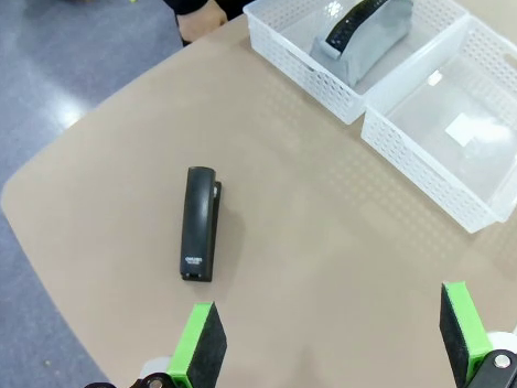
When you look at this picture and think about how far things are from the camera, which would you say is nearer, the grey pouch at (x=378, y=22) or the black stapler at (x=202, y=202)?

black stapler

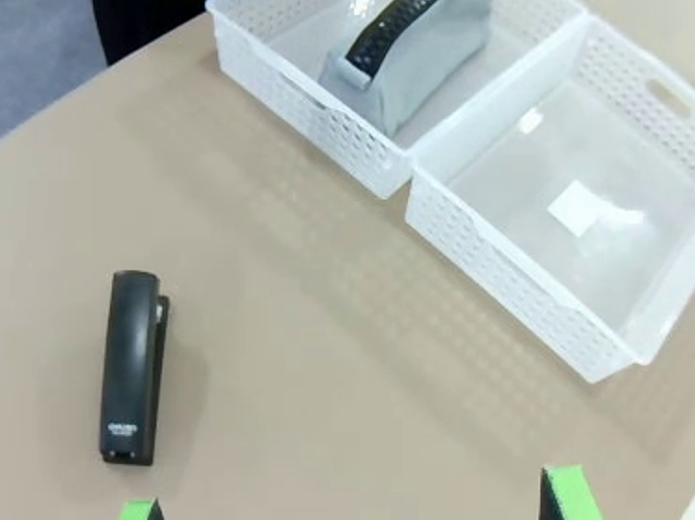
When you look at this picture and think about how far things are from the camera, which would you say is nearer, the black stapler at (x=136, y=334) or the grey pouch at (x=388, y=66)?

black stapler

